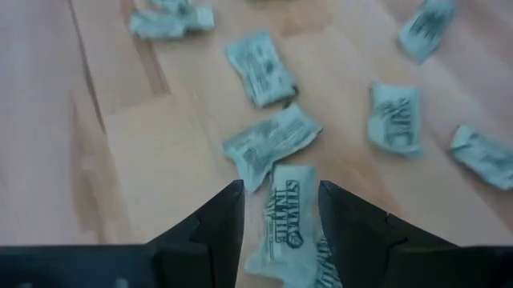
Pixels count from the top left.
Lateral offset, tool tip to the Stevia sachet @ (286, 218) (centimetres)?
Right by 0.3 centimeters
What is the forward (approach-axis) distance from the jaw tips to the Stevia sachet @ (286, 218) (centimetres)?
1.1 centimeters
Up or down in my own frame, to aim at the Stevia sachet @ (286, 218)?
A. up
B. down
B
